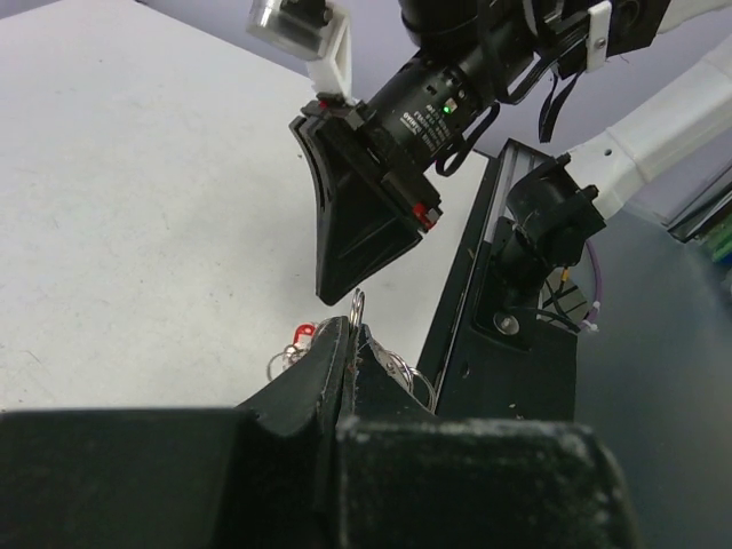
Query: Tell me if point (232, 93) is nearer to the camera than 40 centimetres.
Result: No
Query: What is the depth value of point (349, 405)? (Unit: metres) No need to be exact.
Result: Estimated at 0.08 metres.
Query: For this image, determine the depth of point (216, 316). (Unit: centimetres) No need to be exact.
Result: Estimated at 42 centimetres.
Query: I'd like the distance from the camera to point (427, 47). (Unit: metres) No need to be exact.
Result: 0.26 metres.
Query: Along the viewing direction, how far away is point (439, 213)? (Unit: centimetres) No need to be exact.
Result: About 28 centimetres.
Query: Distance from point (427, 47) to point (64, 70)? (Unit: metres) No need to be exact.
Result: roughly 0.56 metres
